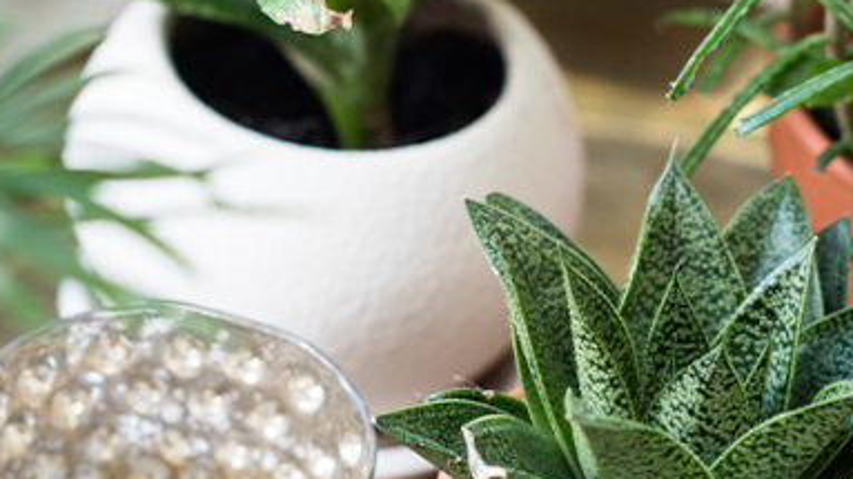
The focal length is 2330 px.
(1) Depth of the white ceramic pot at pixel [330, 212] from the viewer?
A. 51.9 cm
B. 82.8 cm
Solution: A
